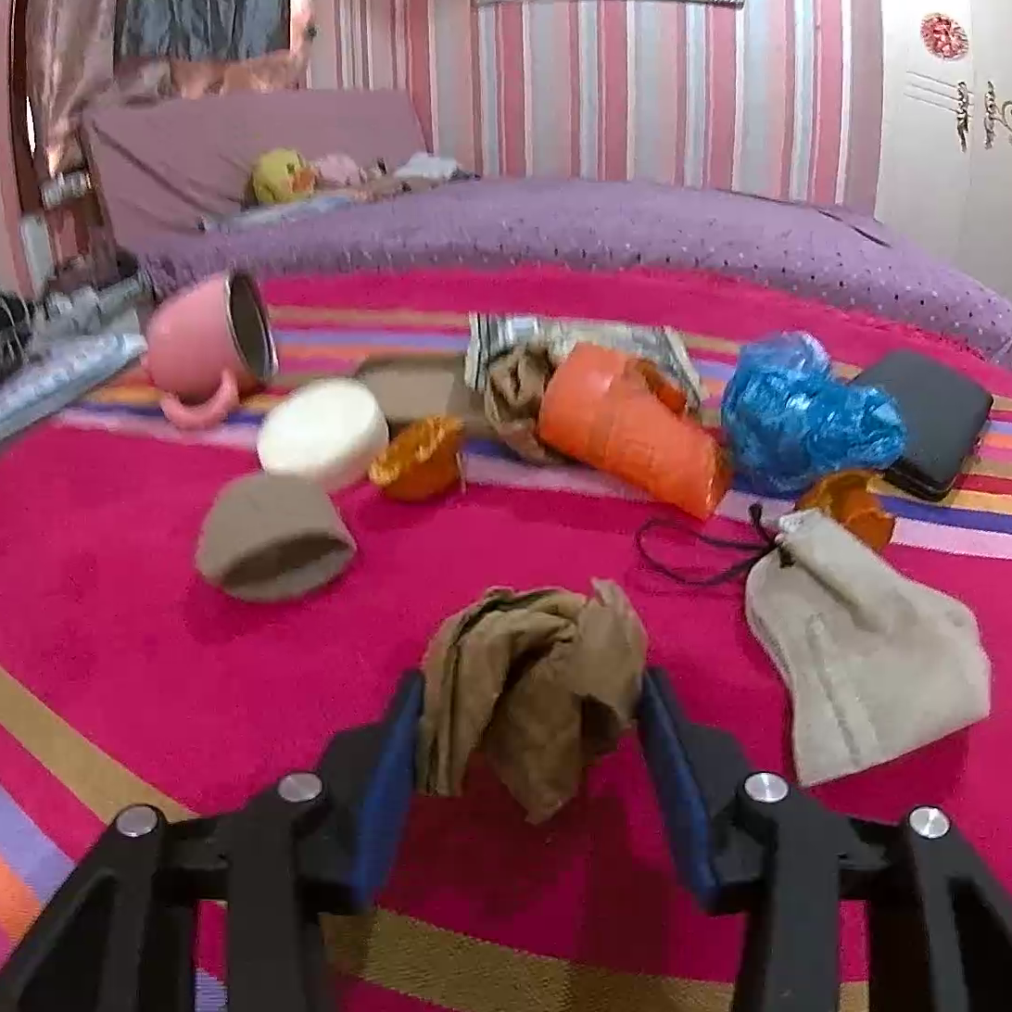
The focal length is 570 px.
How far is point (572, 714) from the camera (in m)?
0.10
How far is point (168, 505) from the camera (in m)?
0.22
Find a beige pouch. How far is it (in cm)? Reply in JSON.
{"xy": [867, 637], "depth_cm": 13.5}
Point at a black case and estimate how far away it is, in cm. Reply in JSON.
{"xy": [932, 414], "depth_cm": 24.5}
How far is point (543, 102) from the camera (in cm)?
227.4
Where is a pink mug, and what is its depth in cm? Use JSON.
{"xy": [209, 349], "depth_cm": 27.6}
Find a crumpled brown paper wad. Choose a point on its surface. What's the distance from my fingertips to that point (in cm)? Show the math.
Where the fingertips would meet: pixel (535, 687), depth ≈ 12.9 cm
Crumpled brown paper wad: pixel (538, 683), depth ≈ 10.5 cm
Forward = object depth - fingertip depth = 10.5 - 12.9 = -2.4 cm
Right of the fingertips ≈ 0.0 cm
Down from the fingertips ≈ -0.8 cm
Straight-line distance = √(forward² + right² + down²) = √((-2.4)² + 0.0² + (-0.8)²) = 2.5 cm
